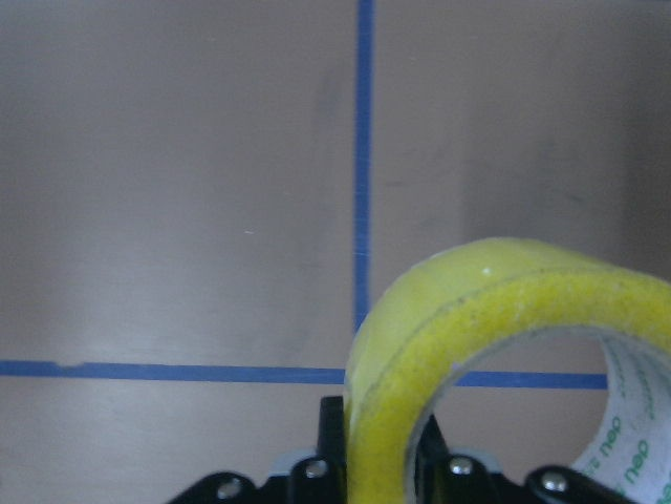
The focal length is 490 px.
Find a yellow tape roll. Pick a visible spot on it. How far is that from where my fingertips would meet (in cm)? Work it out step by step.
Where the fingertips would meet: at (373, 427), depth ≈ 16.0 cm
Yellow tape roll: at (483, 293), depth ≈ 12.0 cm
Ahead = object depth - fingertip depth = 12.0 - 16.0 = -4.0 cm
Right of the fingertips ≈ 2.4 cm
Down from the fingertips ≈ -4.7 cm
Total distance = sqrt(ahead^2 + right^2 + down^2) = sqrt((-4.0)^2 + 2.4^2 + (-4.7)^2) = 6.6 cm
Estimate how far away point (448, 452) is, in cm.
12.3
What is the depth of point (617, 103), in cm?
29.4
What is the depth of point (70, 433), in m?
0.309
